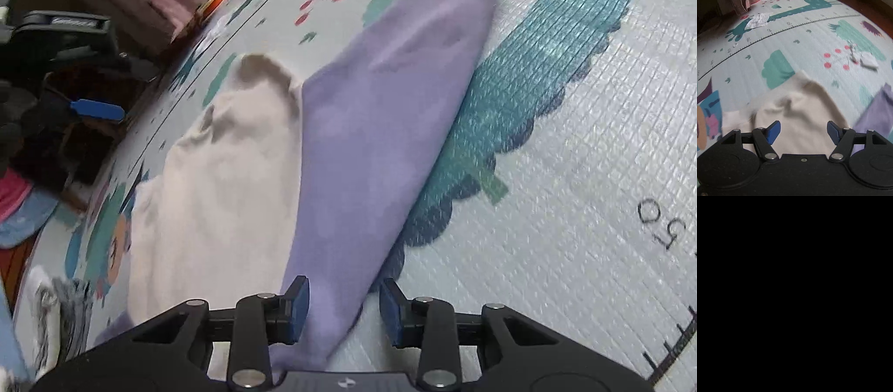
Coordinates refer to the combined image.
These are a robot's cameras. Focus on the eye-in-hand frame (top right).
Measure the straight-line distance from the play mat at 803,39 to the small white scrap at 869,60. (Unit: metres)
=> 0.266 meters
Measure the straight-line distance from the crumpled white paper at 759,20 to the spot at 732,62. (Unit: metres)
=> 0.301 meters
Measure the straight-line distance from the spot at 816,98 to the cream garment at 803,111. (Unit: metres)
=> 0.050 meters
